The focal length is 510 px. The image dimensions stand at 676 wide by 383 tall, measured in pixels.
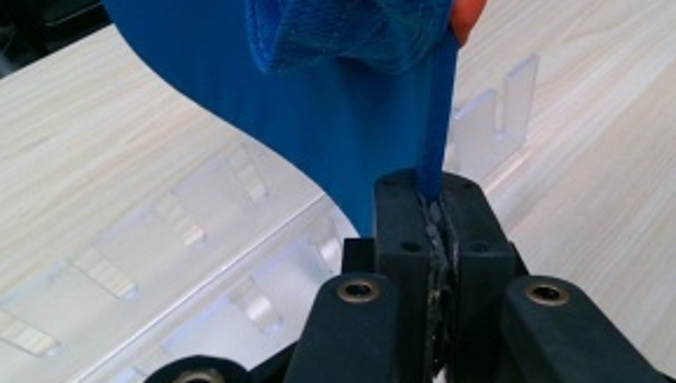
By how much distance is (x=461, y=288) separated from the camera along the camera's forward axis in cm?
8.0

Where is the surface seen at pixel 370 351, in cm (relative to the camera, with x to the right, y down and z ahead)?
(0.4, 1.9, 6.1)

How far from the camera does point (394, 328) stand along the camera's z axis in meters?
0.066

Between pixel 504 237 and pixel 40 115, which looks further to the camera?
pixel 40 115

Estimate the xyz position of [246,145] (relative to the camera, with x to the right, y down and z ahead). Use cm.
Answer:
(-4.3, -2.2, 24.5)

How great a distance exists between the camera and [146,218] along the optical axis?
0.230m

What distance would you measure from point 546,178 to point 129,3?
8.93 inches

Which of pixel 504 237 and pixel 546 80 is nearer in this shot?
pixel 504 237

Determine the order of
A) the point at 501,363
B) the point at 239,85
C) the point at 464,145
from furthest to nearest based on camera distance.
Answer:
the point at 464,145 > the point at 239,85 > the point at 501,363

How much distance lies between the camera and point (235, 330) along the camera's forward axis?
203mm

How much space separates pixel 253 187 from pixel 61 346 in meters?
0.110

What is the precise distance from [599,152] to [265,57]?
24.4 centimetres

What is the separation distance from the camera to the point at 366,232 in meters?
0.181

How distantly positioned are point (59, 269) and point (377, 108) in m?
0.154

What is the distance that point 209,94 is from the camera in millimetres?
181

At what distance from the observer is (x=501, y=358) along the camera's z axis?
0.260ft

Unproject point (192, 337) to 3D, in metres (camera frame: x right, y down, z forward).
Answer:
(-0.052, 0.053, 0.189)

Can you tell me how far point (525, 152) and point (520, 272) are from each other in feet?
0.770

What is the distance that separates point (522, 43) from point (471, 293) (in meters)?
0.338

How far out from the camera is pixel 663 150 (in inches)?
11.13

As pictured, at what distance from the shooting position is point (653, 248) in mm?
243

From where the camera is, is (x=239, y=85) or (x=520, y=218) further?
(x=520, y=218)

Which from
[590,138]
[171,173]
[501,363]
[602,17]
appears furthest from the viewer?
[602,17]
